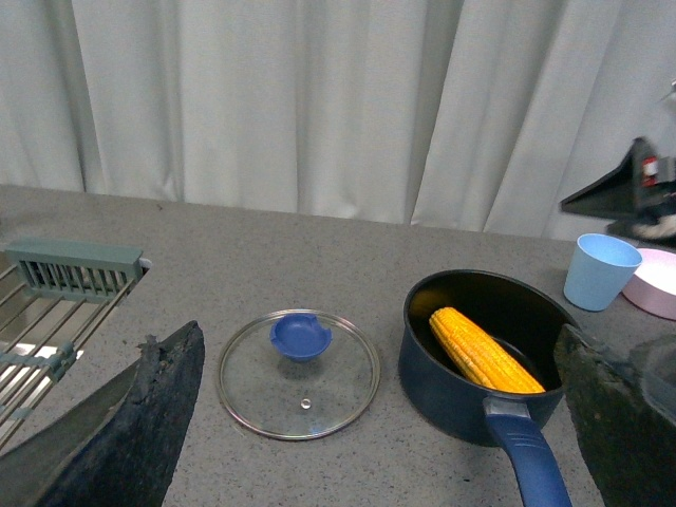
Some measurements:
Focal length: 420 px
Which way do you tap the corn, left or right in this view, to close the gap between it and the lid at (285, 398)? left
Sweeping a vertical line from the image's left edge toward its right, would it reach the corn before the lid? no
